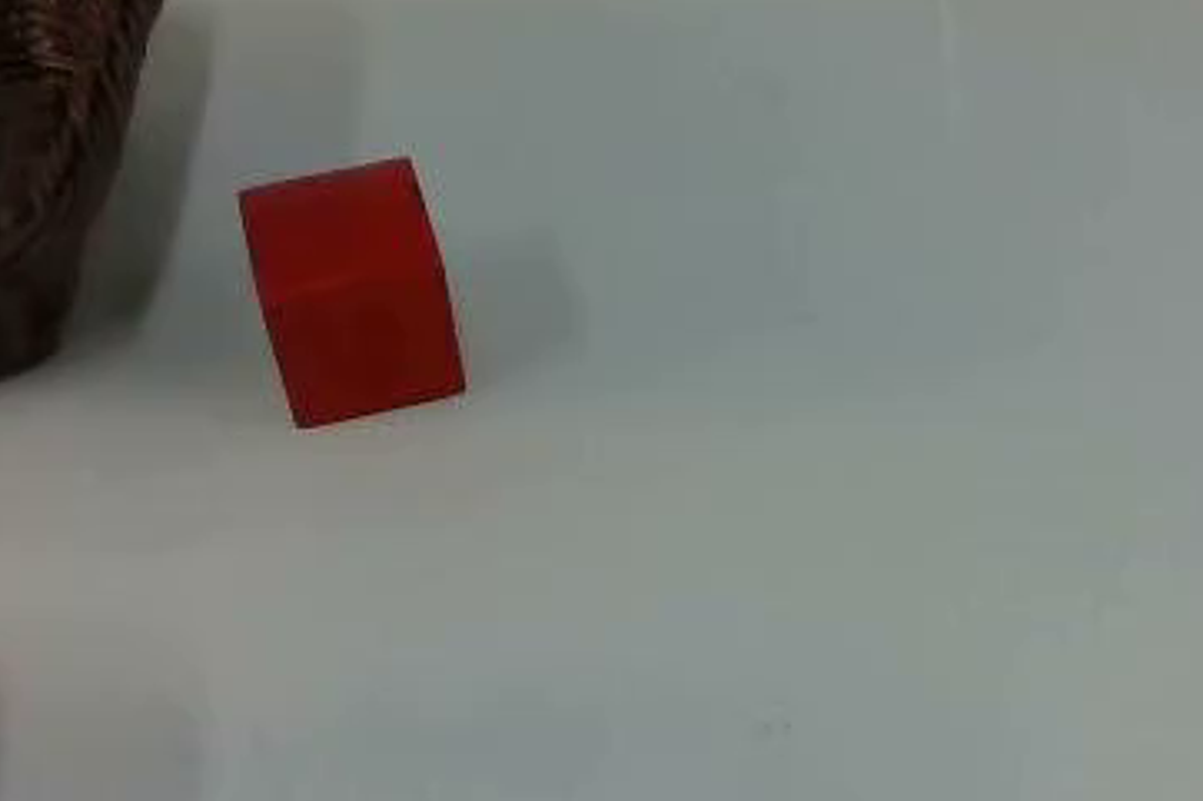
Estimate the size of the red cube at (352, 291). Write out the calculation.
Actual span ≈ 6.5 cm
Endpoints: (327, 175), (378, 408)
Apparent span = √((378 − 327)² + (408 − 175)²) = 239 px
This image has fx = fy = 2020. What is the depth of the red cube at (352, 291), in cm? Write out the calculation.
Distance from the camera = focal length × actual span / apparent span = 2020 × 6.5 / 239 = 54.9 cm
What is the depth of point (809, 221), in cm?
61.7
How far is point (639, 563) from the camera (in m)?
0.529
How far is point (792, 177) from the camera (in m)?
0.631
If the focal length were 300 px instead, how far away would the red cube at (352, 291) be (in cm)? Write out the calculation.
Distance from the camera = focal length × actual span / apparent span = 300 × 6.5 / 239 = 8.2 cm
